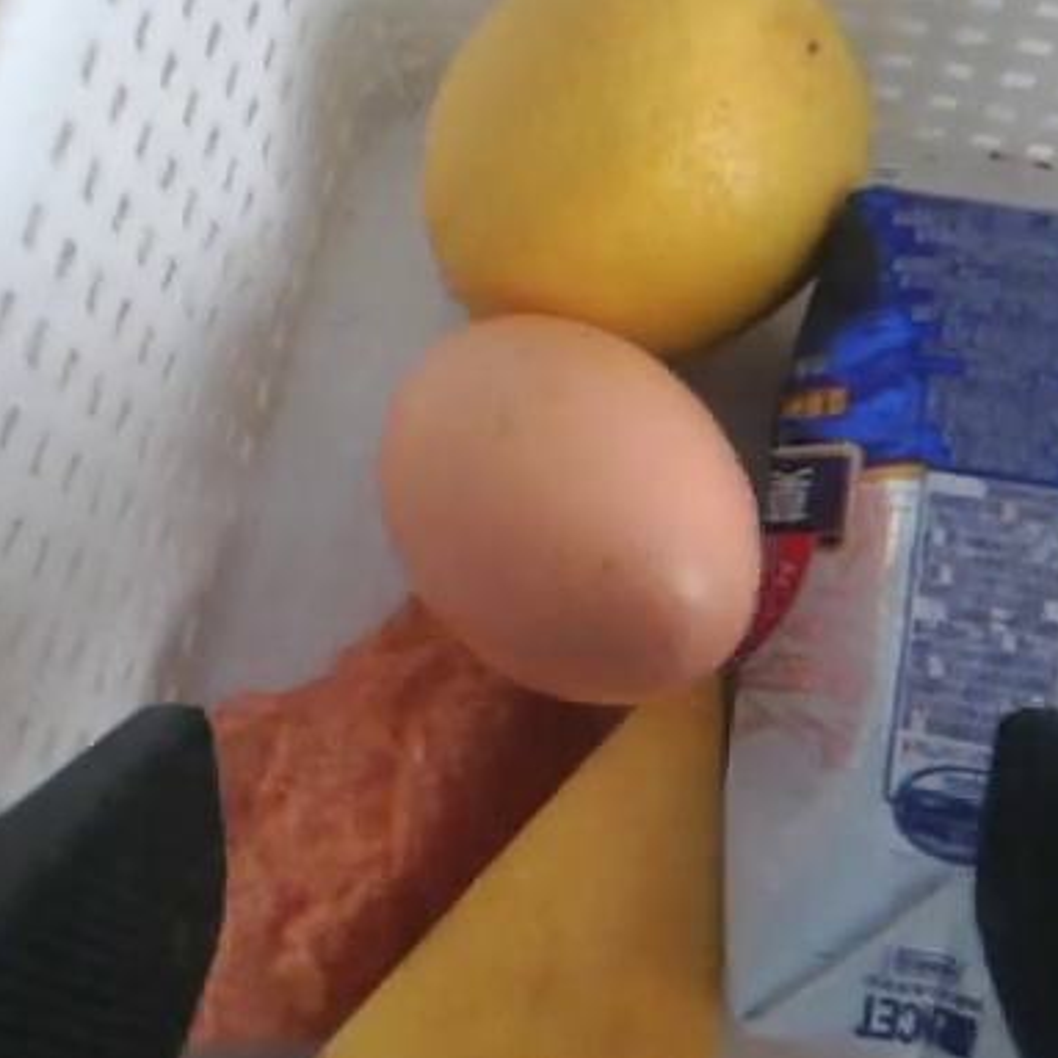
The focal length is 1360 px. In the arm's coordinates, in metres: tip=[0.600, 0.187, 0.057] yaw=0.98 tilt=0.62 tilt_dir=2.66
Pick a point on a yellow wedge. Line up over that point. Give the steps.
Yellow wedge: pixel (559, 951)
Where the gripper would land: (626, 802)
Offset right in the image ≈ -0.008 m
Offset up in the image ≈ -0.017 m
Image right, in the arm's axes = (cos(yaw), sin(yaw)) = (cos(0.98), sin(0.98)) = (0.557, 0.830)
Image up, in the arm's axes = (-sin(yaw), cos(yaw)) = (-0.830, 0.557)
Move = offset right × image right + offset up × image up = -0.008 × (0.557, 0.830) + (-0.017) × (-0.830, 0.557) = (0.010, -0.016) m
Goal = tip + move = (0.600, 0.187) + (0.010, -0.016) = (0.610, 0.171) m
Distance to move = √(0.010² + (-0.016)²) = 0.019 m
Lined up already (within 0.02 m)? 0.019 < 0.02, so yes
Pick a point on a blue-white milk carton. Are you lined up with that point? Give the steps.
Blue-white milk carton: pixel (962, 617)
Where the gripper would land: (626, 802)
Offset right in the image ≈ 0.039 m
Offset up in the image ≈ 0.021 m
Image right, in the arm's axes = (cos(yaw), sin(yaw)) = (cos(0.98), sin(0.98)) = (0.557, 0.830)
Image up, in the arm's axes = (-sin(yaw), cos(yaw)) = (-0.830, 0.557)
Move = offset right × image right + offset up × image up = 0.039 × (0.557, 0.830) + 0.021 × (-0.830, 0.557) = (0.004, 0.044) m
Goal = tip + move = (0.600, 0.187) + (0.004, 0.044) = (0.604, 0.231) m
Distance to move = √(0.004² + 0.044²) = 0.044 m
Lined up (within 0.02 m)? 0.044 ≥ 0.02, so no
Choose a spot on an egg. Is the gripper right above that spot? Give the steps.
Egg: pixel (570, 506)
Where the gripper would land: (626, 802)
Offset right in the image ≈ -0.006 m
Offset up in the image ≈ 0.033 m
Image right, in the arm's axes = (cos(yaw), sin(yaw)) = (cos(0.98), sin(0.98)) = (0.557, 0.830)
Image up, in the arm's axes = (-sin(yaw), cos(yaw)) = (-0.830, 0.557)
Move = offset right × image right + offset up × image up = -0.006 × (0.557, 0.830) + 0.033 × (-0.830, 0.557) = (-0.031, 0.013) m
Goal = tip + move = (0.600, 0.187) + (-0.031, 0.013) = (0.569, 0.200) m
Distance to move = √((-0.031)² + 0.013²) = 0.034 m
Lined up (within 0.02 m)? 0.034 ≥ 0.02, so no
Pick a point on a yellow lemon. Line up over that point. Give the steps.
Yellow lemon: pixel (647, 125)
Where the gripper would land: (626, 802)
Offset right in the image ≈ 0.002 m
Offset up in the image ≈ 0.082 m
Image right, in the arm's axes = (cos(yaw), sin(yaw)) = (cos(0.98), sin(0.98)) = (0.557, 0.830)
Image up, in the arm's axes = (-sin(yaw), cos(yaw)) = (-0.830, 0.557)
Move = offset right × image right + offset up × image up = 0.002 × (0.557, 0.830) + 0.082 × (-0.830, 0.557) = (-0.067, 0.047) m
Goal = tip + move = (0.600, 0.187) + (-0.067, 0.047) = (0.533, 0.234) m
Distance to move = √((-0.067)² + 0.047²) = 0.082 m
Lined up already (within 0.02 m)? 0.082 ≥ 0.02, so no
